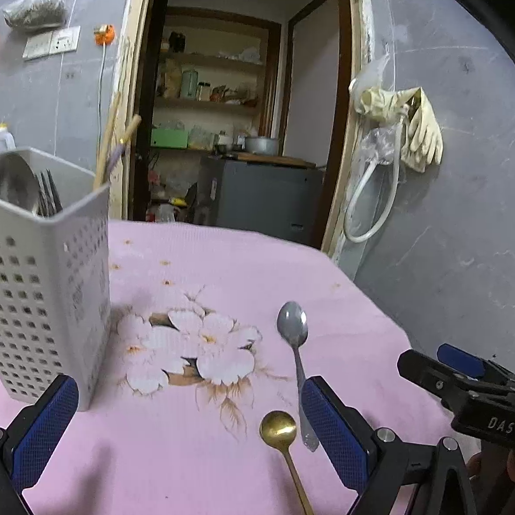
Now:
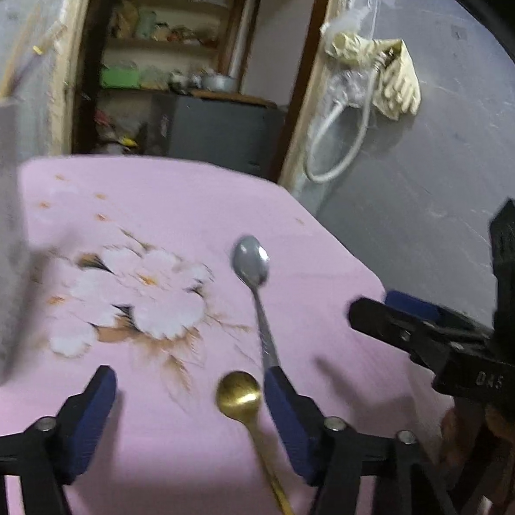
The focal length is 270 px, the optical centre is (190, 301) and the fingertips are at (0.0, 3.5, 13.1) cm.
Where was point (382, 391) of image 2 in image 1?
[400, 430]
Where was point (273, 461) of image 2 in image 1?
[303, 481]
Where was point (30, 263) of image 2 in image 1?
[110, 317]
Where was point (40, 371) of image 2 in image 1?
[120, 403]
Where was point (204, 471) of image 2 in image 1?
[249, 484]
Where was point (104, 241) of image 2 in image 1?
[171, 304]
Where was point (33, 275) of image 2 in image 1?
[112, 327]
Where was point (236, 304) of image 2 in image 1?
[280, 359]
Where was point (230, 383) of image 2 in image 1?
[272, 419]
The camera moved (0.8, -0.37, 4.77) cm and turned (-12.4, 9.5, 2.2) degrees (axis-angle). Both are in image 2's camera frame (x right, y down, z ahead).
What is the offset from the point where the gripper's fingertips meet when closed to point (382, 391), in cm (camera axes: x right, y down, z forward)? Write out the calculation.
In image 1: (400, 430)
Lens distortion: too large to triangulate
Depth ~ 16.2 cm
Right of the camera ~ 15.0 cm
Down from the camera ~ 7.0 cm
From the fingertips = (right, down, depth) - fingertips = (15.0, 7.0, 16.2) - (0.0, 3.5, 13.1) = (15.0, 3.5, 3.1) cm
Would closing now pinch that exact spot? no
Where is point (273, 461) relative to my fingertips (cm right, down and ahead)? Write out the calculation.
In image 1: (303, 481)
Lens distortion: too large to triangulate
Depth ~ 12.1 cm
Right of the camera ~ 4.5 cm
Down from the camera ~ 8.6 cm
From the fingertips = (right, down, depth) - fingertips = (4.5, 8.6, 12.1) - (0.0, 3.5, 13.1) = (4.5, 5.1, -1.0) cm
Would closing now pinch that exact spot? no
